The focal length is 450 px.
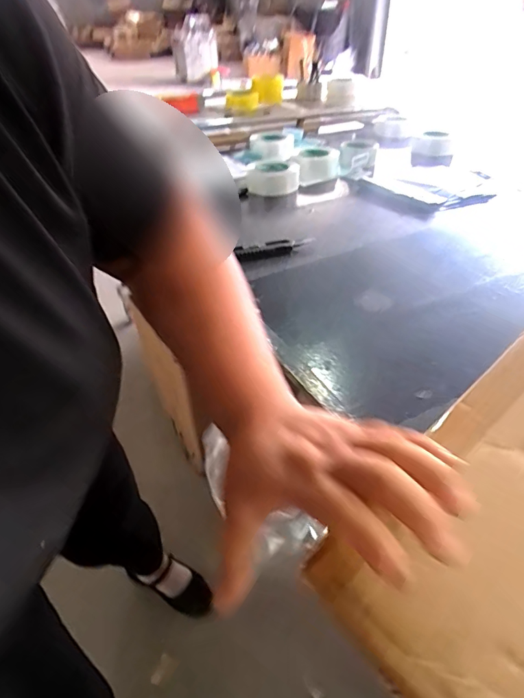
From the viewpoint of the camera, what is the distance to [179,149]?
4.053 ft

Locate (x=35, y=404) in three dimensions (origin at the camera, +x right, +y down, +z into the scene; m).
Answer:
(-0.119, 0.029, 0.237)

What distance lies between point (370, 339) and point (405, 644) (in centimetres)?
43.5

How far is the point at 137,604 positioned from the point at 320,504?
110.9 centimetres

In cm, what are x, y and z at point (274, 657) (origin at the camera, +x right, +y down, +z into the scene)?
(3.0, 73.7, 107.8)

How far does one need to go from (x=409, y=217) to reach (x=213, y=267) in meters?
0.710

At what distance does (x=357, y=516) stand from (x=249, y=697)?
1.071 m

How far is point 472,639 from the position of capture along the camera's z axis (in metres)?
0.227

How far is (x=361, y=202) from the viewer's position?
3.386 feet

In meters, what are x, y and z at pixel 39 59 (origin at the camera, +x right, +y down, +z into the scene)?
(-0.608, -0.790, 1.232)

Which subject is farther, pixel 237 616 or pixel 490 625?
pixel 237 616

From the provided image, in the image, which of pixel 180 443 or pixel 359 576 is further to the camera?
pixel 180 443

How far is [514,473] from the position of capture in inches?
11.69

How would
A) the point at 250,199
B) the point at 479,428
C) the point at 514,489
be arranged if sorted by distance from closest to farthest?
the point at 514,489
the point at 479,428
the point at 250,199

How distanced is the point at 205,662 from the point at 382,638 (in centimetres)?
105.2

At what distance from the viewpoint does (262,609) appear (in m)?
1.137

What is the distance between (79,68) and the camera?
1284 millimetres

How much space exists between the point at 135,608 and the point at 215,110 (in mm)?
1819

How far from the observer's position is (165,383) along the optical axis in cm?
140.3

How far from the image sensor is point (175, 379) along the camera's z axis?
132.2cm

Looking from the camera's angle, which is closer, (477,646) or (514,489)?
(477,646)

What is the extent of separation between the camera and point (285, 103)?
6.605 feet

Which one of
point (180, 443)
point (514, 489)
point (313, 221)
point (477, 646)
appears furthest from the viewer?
point (180, 443)
